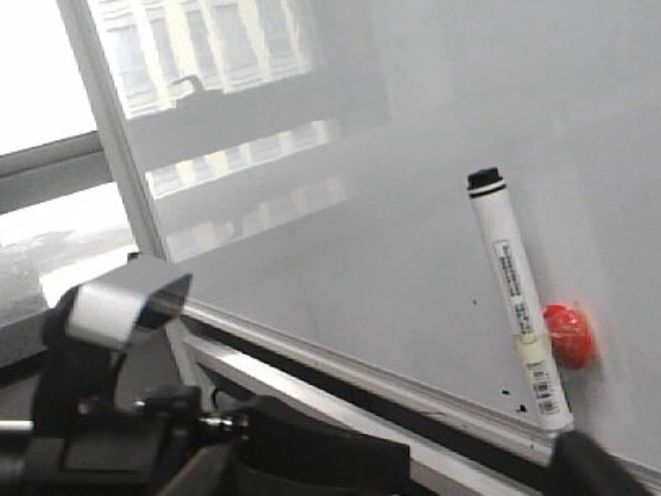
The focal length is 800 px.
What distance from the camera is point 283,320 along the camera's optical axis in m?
0.592

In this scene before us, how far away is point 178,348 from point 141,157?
0.196m

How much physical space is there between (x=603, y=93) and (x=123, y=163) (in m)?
0.575

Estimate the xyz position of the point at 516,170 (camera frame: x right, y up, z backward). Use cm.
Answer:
(7.6, 3.2, -32.4)

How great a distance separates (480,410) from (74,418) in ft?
0.661

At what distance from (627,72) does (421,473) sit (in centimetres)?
29.1

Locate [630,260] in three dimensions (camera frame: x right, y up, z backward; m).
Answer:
(0.110, -0.004, -0.286)

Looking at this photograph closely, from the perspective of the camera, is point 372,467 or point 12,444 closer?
point 12,444

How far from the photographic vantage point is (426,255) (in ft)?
1.314

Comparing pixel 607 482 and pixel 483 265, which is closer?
pixel 607 482

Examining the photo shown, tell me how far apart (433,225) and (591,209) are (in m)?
0.105

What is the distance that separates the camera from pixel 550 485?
0.341 feet

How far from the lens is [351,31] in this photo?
1.293 feet

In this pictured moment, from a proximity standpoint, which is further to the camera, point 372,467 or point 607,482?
point 372,467

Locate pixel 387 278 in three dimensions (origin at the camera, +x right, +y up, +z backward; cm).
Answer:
(3.2, -1.7, -44.1)

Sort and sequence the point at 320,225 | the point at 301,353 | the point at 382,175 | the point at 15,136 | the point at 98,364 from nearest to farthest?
the point at 98,364, the point at 382,175, the point at 320,225, the point at 301,353, the point at 15,136

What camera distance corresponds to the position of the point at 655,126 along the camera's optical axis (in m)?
0.259

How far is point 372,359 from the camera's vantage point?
19.23 inches

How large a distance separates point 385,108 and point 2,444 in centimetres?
22.1

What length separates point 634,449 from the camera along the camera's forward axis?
0.318 meters

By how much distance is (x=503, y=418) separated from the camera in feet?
1.277

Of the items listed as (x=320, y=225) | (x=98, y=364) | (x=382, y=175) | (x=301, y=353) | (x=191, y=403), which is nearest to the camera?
(x=98, y=364)

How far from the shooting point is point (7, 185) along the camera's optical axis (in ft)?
5.058
